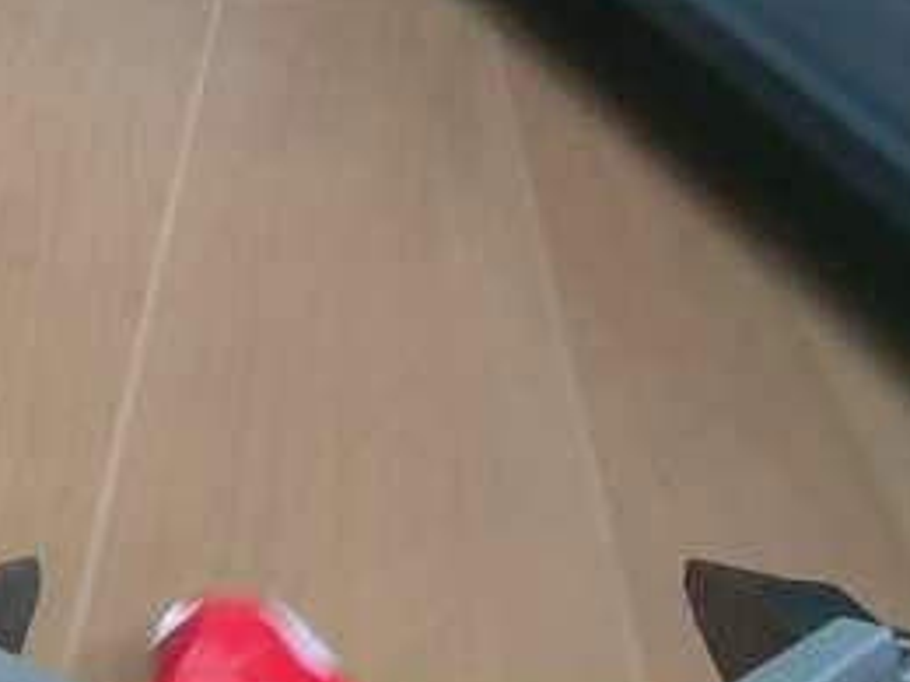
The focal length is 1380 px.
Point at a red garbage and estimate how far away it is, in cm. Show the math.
Location: (246, 652)
Opposite edges: (148, 652), (334, 652)
Size in the image = 334 - 148 = 186 px
Real size ≈ 3.2 cm
Depth = focal length · real size / size in the image = 1380 · 3.2 / 186 = 23.7 cm
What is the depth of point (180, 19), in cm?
52.6
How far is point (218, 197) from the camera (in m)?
0.431
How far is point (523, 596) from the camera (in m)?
0.345
